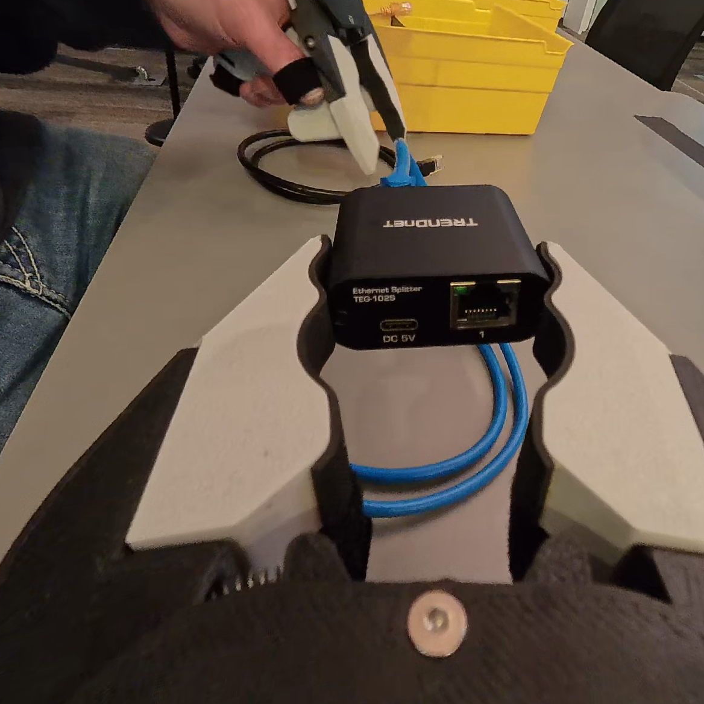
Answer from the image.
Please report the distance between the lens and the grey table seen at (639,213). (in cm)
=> 39.9
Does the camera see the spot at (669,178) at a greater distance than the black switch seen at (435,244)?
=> Yes
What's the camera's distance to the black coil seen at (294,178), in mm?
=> 409
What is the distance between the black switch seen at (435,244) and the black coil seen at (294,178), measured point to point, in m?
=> 0.326
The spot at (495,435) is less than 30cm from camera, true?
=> Yes
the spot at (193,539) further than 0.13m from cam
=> No
